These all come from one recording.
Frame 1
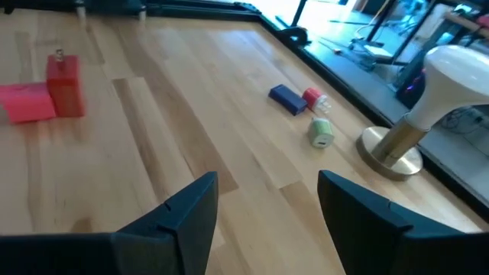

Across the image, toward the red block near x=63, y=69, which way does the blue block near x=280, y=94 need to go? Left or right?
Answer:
left
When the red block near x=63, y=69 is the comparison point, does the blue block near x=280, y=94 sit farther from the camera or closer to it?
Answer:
farther
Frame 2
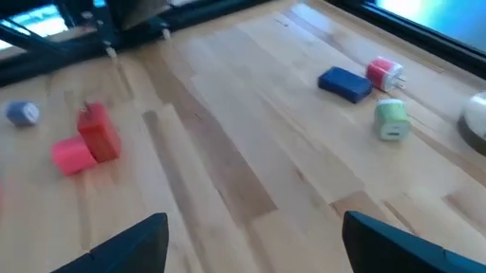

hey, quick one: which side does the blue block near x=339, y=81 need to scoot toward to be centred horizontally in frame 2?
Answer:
left
